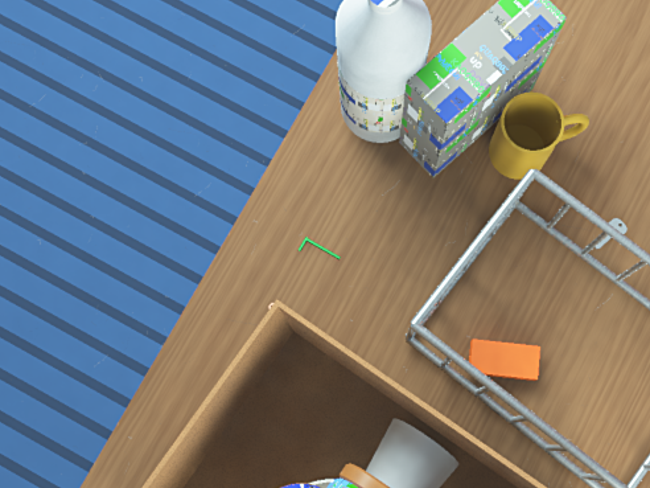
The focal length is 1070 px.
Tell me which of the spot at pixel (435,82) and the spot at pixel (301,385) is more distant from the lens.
The spot at pixel (301,385).

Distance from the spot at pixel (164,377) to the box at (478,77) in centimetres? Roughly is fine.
46 centimeters.

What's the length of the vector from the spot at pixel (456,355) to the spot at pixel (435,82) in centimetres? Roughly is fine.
26 centimeters.

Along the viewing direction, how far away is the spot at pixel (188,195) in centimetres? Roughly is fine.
188 centimeters.

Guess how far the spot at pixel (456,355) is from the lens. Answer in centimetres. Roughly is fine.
100 centimeters.

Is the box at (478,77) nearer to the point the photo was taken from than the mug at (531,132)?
Yep.

